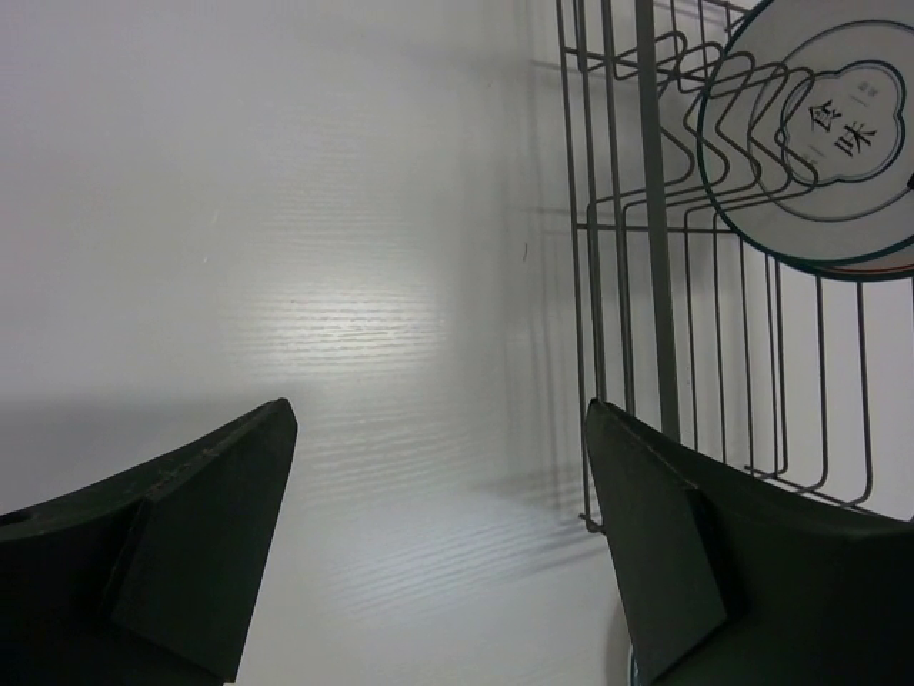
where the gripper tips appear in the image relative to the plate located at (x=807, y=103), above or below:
below
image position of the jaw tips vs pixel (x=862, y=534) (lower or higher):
higher
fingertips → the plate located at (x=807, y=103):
36.3 centimetres
